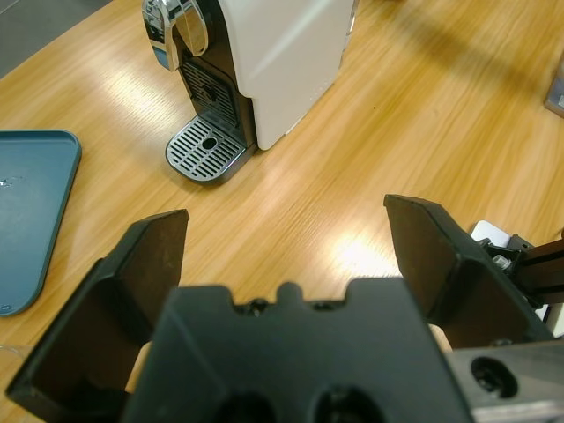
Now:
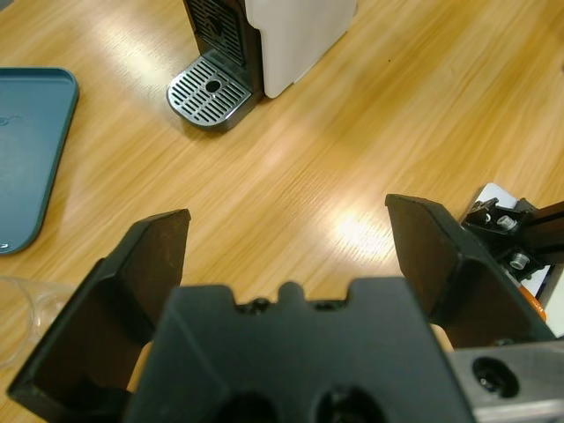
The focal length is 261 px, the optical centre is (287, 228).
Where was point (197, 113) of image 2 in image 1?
[195, 169]
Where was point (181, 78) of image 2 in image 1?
[178, 137]
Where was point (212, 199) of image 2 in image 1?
[211, 250]
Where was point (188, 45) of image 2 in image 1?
[184, 105]
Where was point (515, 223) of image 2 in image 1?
[509, 262]
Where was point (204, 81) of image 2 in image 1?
[201, 139]
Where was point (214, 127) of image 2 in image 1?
[211, 181]
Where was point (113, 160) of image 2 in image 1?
[114, 216]
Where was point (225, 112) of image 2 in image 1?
[221, 167]
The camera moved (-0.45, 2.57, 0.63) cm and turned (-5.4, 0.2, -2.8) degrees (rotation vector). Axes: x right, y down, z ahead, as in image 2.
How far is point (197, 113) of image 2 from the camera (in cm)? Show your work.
Match in image 1: (195, 169)
Lens distortion: small
With the camera's turn undone = (195, 169) rotated by (5.4, -0.2, 2.8) degrees = (195, 138)
Disparity in y = 138 − 113 = 25 px
Pixels from centre = 138 − 228 = -90 px
Depth = (focal length × move down − pixels from centre × move ahead) / disparity = (261 × 2.57 − (-90) × 0.63) / 25 = (670.77 − (-56.7)) / 25 = 727.47 / 25 = 29.1 cm
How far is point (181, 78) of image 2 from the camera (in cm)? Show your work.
Match in image 1: (178, 137)
Lens distortion: small
With the camera's turn undone = (178, 137) rotated by (5.4, -0.2, 2.8) degrees = (178, 103)
Disparity in y = 103 − 78 = 25 px
Pixels from centre = 103 − 228 = -125 px
Depth = (focal length × move down − pixels from centre × move ahead) / disparity = (261 × 2.57 − (-125) × 0.63) / 25 = (670.77 − (-78.75)) / 25 = 749.52 / 25 = 30.0 cm
